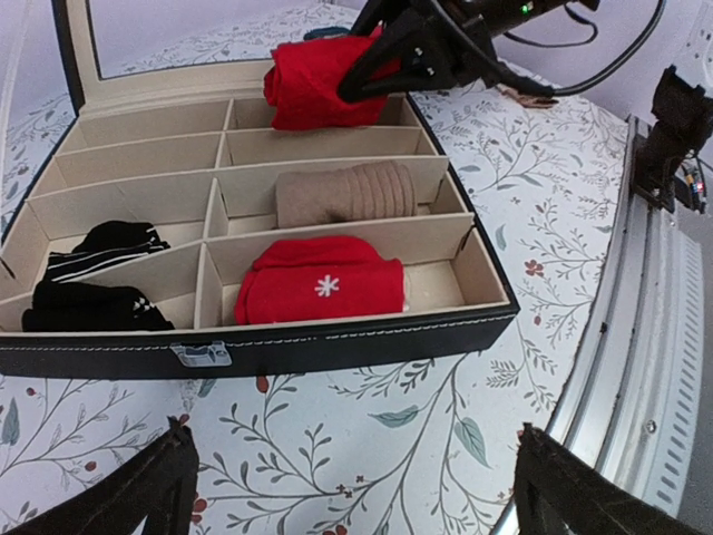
Is the spot at pixel 513,405 more remote from the camera than the spot at pixel 324,519? -> yep
Could you check which is nearer to the camera, the spot at pixel 458,464 or the spot at pixel 60,100? -> spot at pixel 458,464
Which has the larger distance to the camera, the spot at pixel 144,128 or the spot at pixel 461,489? -> spot at pixel 144,128
I need to know if the spot at pixel 569,499 is closer than 100 millimetres to the camera. -> yep
